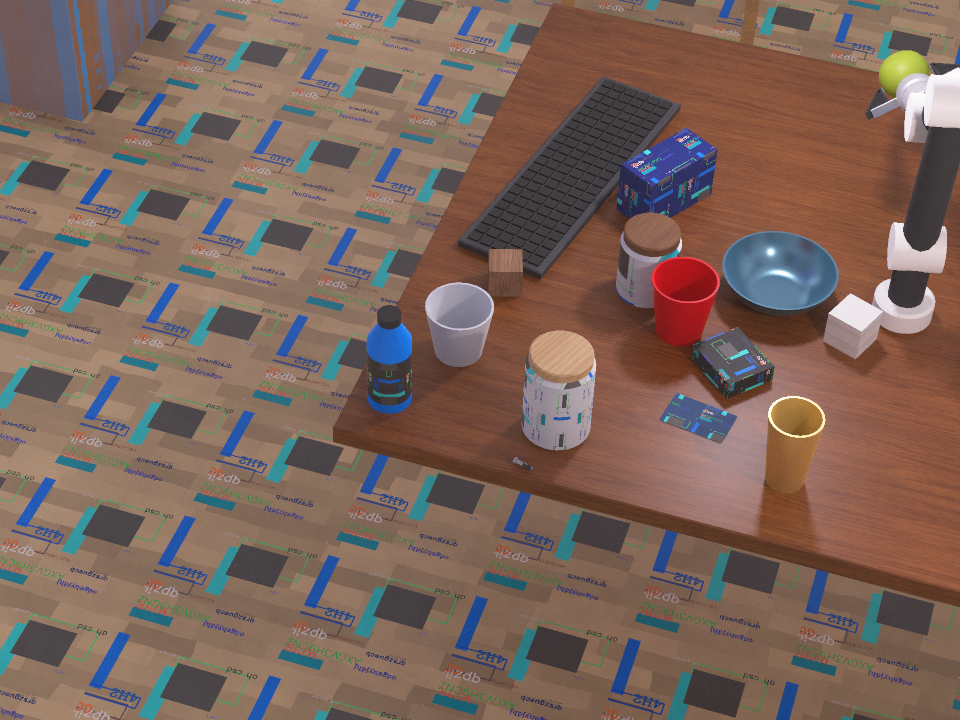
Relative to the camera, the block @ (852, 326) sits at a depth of 2.7 metres.
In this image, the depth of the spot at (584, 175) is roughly 2.9 metres.
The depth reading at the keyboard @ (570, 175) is 2.9 metres.
